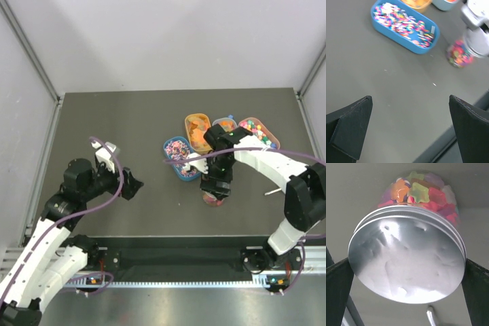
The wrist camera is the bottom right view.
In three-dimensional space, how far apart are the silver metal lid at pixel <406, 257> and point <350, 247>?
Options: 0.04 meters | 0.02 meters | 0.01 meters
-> 0.04 meters
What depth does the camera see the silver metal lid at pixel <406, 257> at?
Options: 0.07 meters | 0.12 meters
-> 0.12 meters
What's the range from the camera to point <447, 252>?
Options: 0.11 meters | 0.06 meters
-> 0.11 meters
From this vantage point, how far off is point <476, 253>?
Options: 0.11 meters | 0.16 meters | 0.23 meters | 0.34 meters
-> 0.23 meters
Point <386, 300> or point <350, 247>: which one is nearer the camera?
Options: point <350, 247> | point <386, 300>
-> point <350, 247>
